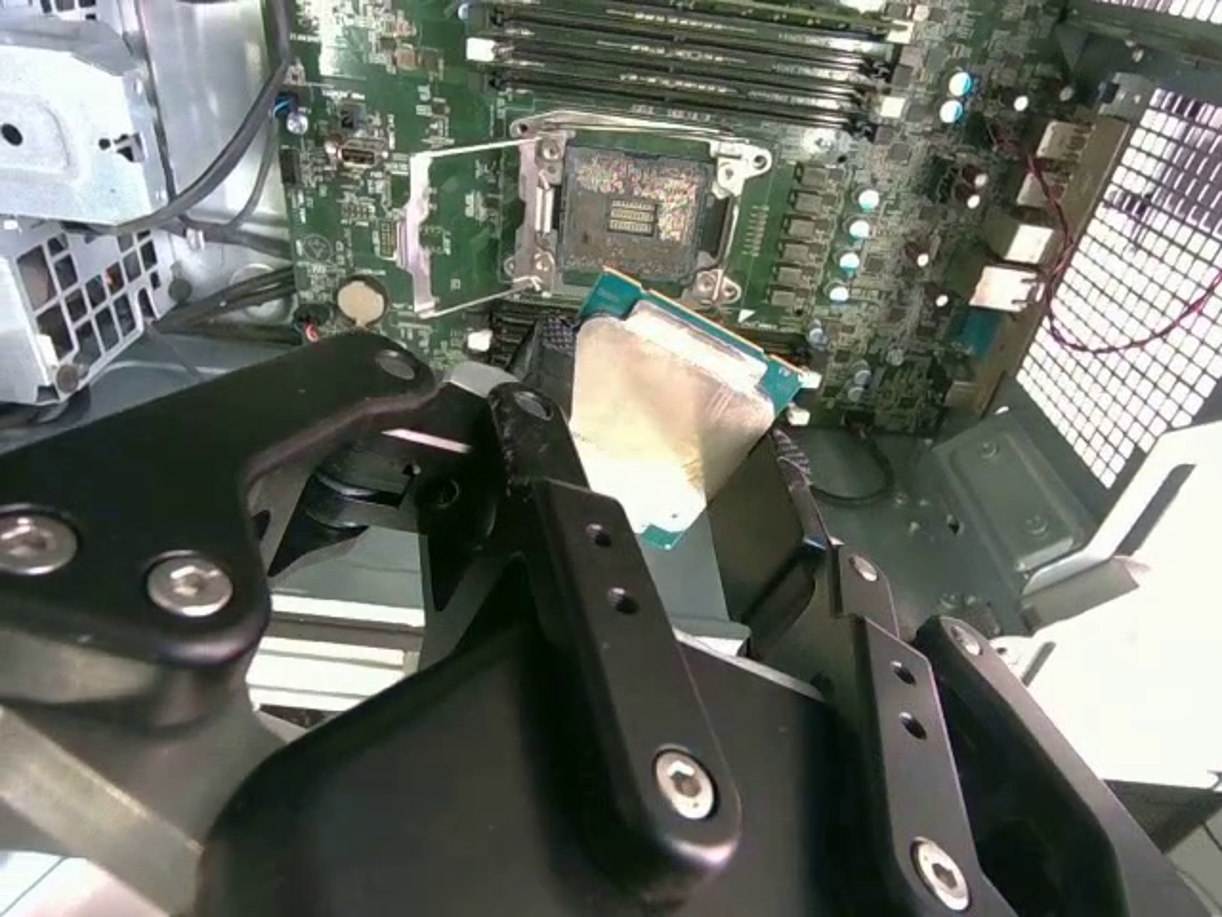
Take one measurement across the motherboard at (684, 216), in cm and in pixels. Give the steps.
Actual size ≈ 29.7 cm
Edge pixels: (291, 216), (1037, 216)
Size in the image = 1037 − 291 = 746 px
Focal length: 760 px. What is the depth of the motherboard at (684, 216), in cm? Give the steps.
Distance from the camera = focal length × actual size ÷ size in the image = 760 × 29.7 ÷ 746 = 30.3 cm
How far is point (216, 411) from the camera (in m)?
0.081
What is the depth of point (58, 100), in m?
0.214
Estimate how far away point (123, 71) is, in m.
0.214
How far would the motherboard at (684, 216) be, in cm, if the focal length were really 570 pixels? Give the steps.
Distance from the camera = focal length × actual size ÷ size in the image = 570 × 29.7 ÷ 746 = 22.7 cm
